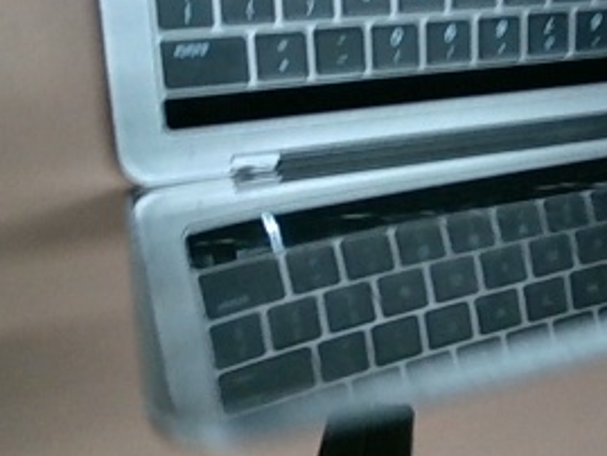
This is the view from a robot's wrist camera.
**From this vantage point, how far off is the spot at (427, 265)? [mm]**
278 millimetres or so.

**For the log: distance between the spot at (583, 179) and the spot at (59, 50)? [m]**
Approximately 0.177 metres.

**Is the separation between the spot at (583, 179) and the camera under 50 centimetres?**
yes

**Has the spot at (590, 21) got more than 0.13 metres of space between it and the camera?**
yes

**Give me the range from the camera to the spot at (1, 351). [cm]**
28.8 centimetres, roughly.

